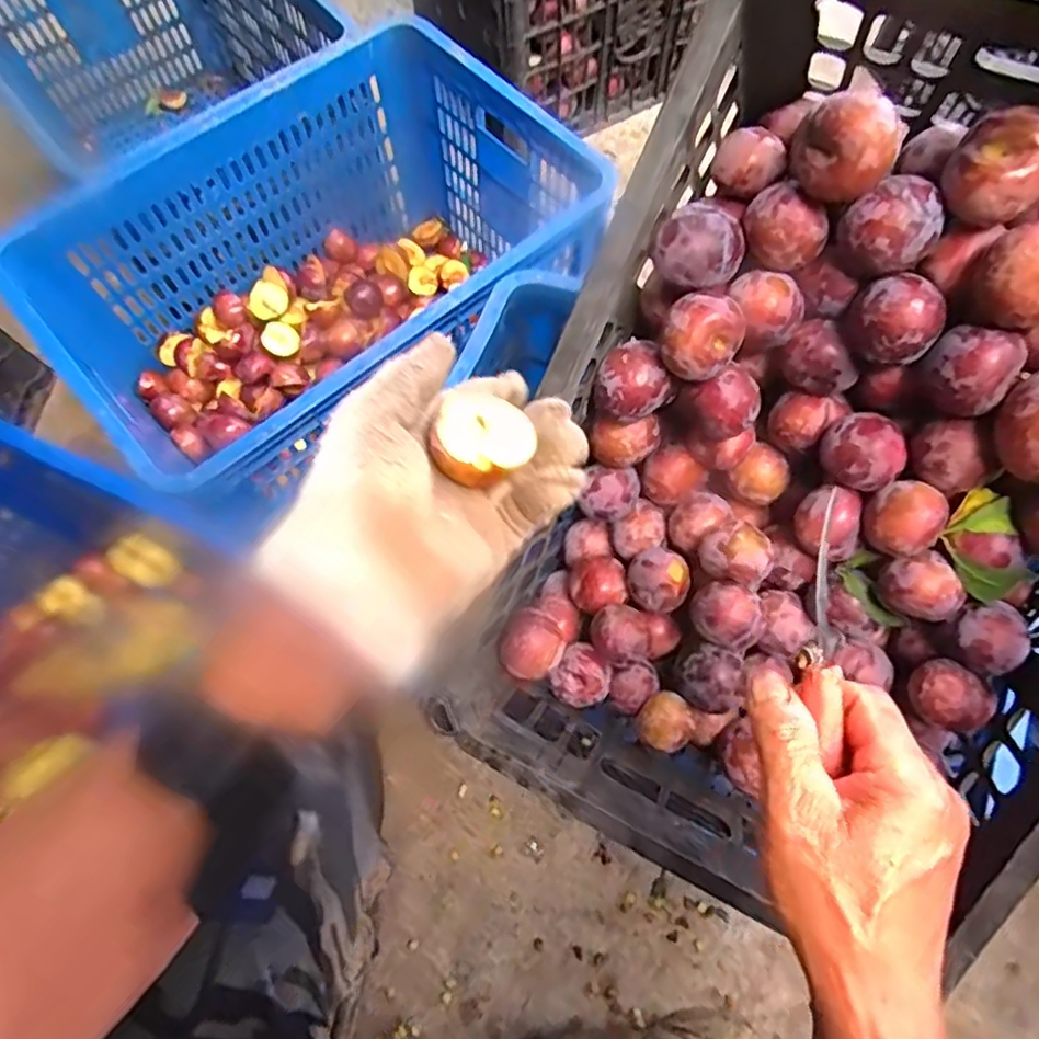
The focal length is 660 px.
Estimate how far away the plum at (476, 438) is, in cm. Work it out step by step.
Edges: (427, 438), (537, 438)
Actual size ≈ 5.5 cm
Size in the image = 537 - 427 = 110 px
Distance from the camera = focal length × actual size / size in the image = 660 × 5.5 / 110 = 33.0 cm
